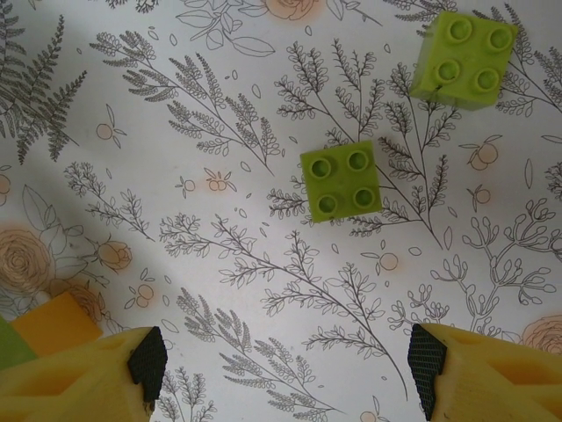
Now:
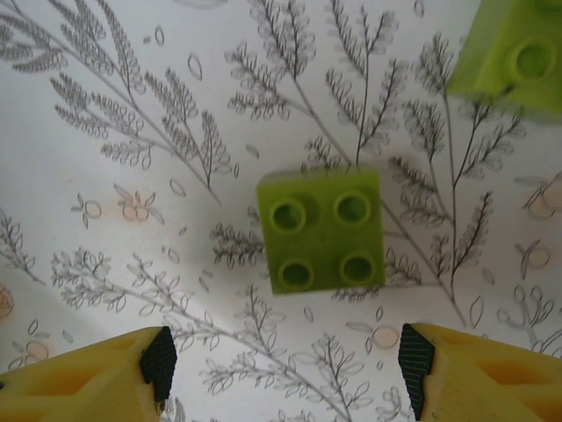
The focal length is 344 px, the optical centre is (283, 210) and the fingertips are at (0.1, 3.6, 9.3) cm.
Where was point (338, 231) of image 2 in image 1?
[350, 175]
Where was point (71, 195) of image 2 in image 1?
[176, 177]
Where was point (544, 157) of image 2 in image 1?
[475, 130]
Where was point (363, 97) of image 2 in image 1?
[359, 101]
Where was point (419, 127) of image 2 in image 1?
[395, 117]
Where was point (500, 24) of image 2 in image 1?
[429, 53]
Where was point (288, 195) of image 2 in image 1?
[319, 156]
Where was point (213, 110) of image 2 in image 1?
[268, 116]
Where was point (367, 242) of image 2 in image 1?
[368, 182]
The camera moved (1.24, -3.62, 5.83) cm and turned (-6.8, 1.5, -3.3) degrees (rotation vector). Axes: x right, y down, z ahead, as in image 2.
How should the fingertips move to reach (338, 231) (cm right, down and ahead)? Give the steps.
Match in image 1: (350, 175)
Lens distortion: small
With the camera's turn undone = (350, 175) rotated by (6.8, -1.5, 3.3) degrees = (345, 137)
Disparity in y = 137 - 231 = -94 px
Pixels from centre = 137 - 210 = -73 px
Depth = (focal length × move down - pixels from centre × move ahead) / disparity = (344 × (-3.62) - (-73) × 5.83) / (-94) = (-1245.28 - (-425.59)) / (-94) = -819.69 / (-94) = 8.7 cm
Right of the camera = (x - centre x) × depth / focal length = (338 - 283) × 8.7 / 344 = 1.4 cm
Down from the camera = (y - centre y) × depth / focal length = (231 - 210) × 8.7 / 344 = 0.5 cm
From the fingertips = (right, down, depth) - fingertips = (1.4, 0.5, 8.7) - (0.1, 3.6, 9.3) = (1.3, -3.1, -0.6) cm
Would the fingertips close on that exact spot? no
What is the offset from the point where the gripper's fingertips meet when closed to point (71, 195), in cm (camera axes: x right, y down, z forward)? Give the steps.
Match in image 1: (176, 177)
Lens distortion: small
With the camera's turn undone = (176, 177) rotated by (6.8, -1.5, 3.3) degrees = (167, 128)
Disparity in x = 167 - 71 = 96 px
Pixels from centre = 167 - 283 = -116 px
Depth = (focal length × move right - pixels from centre × move ahead) / disparity = (344 × 1.24 - (-116) × 5.83) / 96 = (426.56 - (-676.28)) / 96 = 1102.84 / 96 = 11.5 cm
Right of the camera = (x - centre x) × depth / focal length = (71 - 283) × 11.5 / 344 = -7.1 cm
Down from the camera = (y - centre y) × depth / focal length = (195 - 210) × 11.5 / 344 = -0.5 cm
From the fingertips = (right, down, depth) - fingertips = (-7.1, -0.5, 11.5) - (0.1, 3.6, 9.3) = (-7.2, -4.1, 2.2) cm
Would the fingertips close on that exact spot? no
